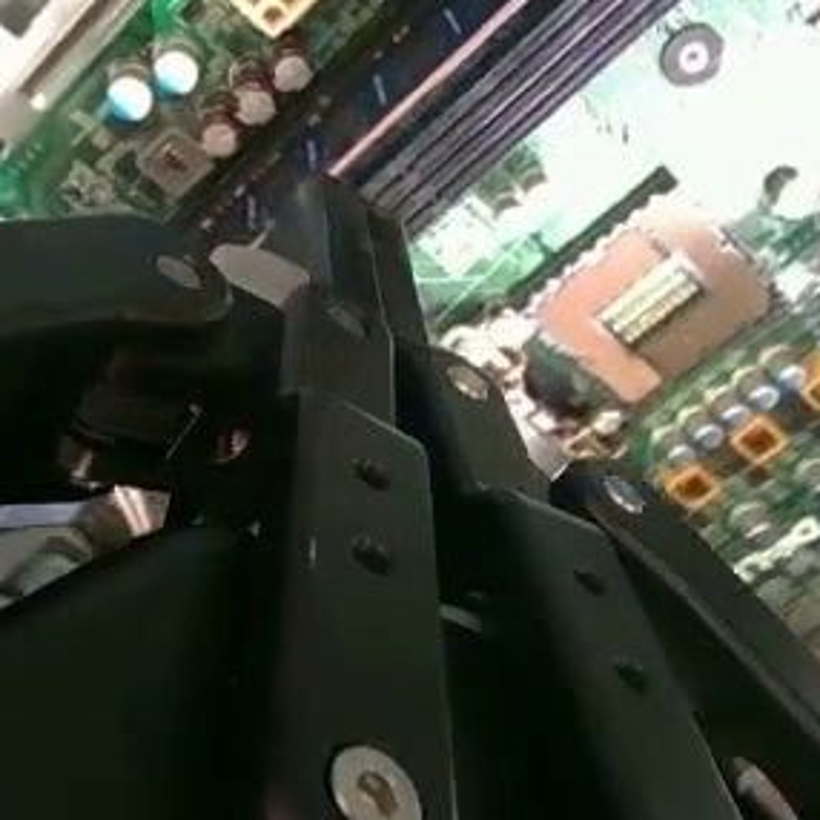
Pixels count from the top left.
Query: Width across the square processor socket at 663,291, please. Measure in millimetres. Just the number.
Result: 39
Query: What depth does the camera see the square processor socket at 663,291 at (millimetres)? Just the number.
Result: 238
